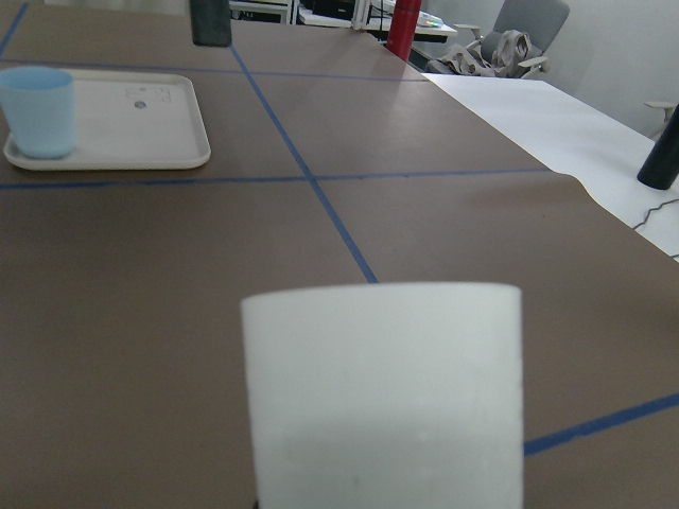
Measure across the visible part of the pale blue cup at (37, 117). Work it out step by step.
Actual span ≈ 10.2 cm
Edges: (36, 67), (39, 158)
Span in pixels = √((39 − 36)² + (158 − 67)²) = 91 px
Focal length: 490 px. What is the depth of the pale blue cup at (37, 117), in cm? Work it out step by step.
Depth = focal length × actual span ÷ span in pixels = 490 × 10.2 ÷ 91 = 54.9 cm
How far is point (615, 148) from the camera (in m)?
1.221
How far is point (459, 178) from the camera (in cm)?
69.3
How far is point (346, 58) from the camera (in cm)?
109.6
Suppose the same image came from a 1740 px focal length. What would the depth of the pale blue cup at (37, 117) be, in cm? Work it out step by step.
Depth = focal length × actual span ÷ span in pixels = 1740 × 10.2 ÷ 91 = 195.0 cm
